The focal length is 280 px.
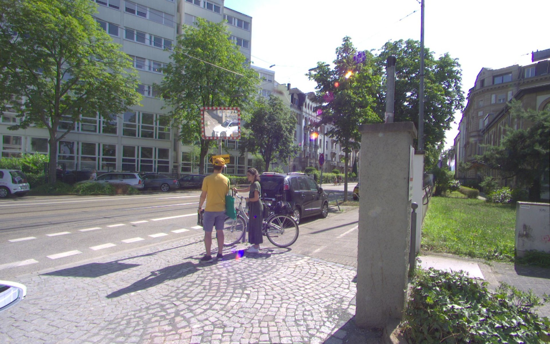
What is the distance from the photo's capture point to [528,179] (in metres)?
14.8

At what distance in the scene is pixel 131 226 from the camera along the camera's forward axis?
26.1 ft

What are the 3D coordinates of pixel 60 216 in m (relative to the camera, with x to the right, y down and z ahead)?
(-7.06, 1.22, 9.23)

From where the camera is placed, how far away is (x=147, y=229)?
7.73 meters

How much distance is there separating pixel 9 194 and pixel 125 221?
10979 mm

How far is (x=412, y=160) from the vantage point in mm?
2548

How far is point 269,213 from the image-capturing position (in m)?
5.81

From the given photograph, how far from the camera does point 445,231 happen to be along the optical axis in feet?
23.1

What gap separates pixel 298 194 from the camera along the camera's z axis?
9000mm

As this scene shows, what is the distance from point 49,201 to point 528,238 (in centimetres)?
1737

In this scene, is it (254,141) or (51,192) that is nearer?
(51,192)

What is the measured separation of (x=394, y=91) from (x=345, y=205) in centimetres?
1310

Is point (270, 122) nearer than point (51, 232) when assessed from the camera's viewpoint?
No

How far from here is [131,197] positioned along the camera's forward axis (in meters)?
16.4

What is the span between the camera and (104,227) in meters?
7.69

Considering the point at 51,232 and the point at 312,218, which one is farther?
the point at 312,218

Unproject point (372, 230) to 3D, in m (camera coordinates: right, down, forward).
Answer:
(2.81, 1.48, 8.10)

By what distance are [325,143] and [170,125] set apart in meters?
49.7

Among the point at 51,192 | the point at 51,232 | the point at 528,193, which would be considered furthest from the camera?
the point at 51,192

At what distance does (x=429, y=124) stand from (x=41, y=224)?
28001mm

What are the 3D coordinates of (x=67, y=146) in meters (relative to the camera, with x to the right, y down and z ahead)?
(-23.58, -3.38, 31.93)

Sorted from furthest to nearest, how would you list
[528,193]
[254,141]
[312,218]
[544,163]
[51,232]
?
[254,141] → [528,193] → [544,163] → [312,218] → [51,232]

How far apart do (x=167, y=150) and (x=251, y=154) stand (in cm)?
1207
